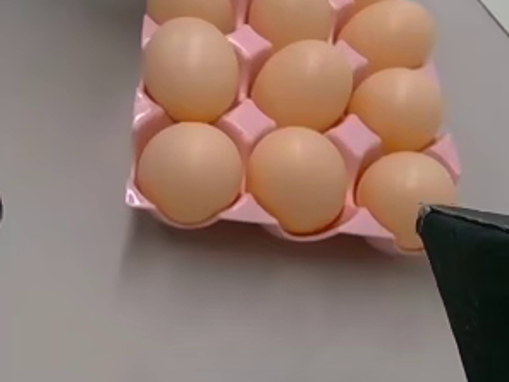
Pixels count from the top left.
Input: the move from the tan egg near (296, 167) to the light orange-tan egg near (406, 181) in camera left/right, up/down, forward/back?
[A] 1.7in to the right, 0.2in down, 0.2in forward [B] 1.7in to the left, 0.2in down, 0.2in forward
Output: [A]
Input: Is the tan egg near (296, 167) too wide for gripper fingers that max out at 3in?
[A] No [B] Yes
Output: [A]
